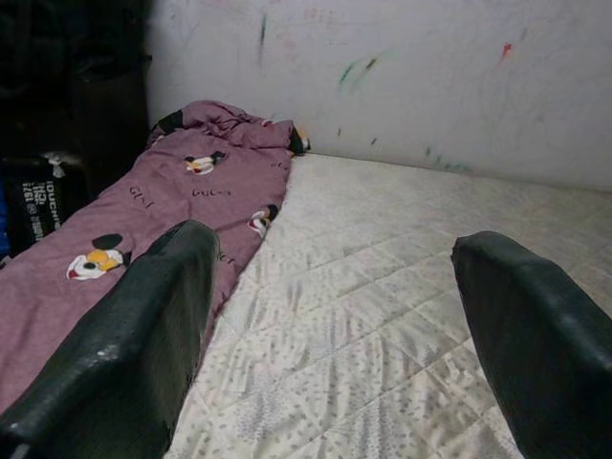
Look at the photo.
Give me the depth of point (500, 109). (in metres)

1.232

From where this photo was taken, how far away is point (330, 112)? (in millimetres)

1305

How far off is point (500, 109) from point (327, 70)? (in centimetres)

56.1

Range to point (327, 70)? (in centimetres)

124.4

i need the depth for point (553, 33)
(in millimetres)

1121

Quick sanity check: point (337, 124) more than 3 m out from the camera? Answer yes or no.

No.

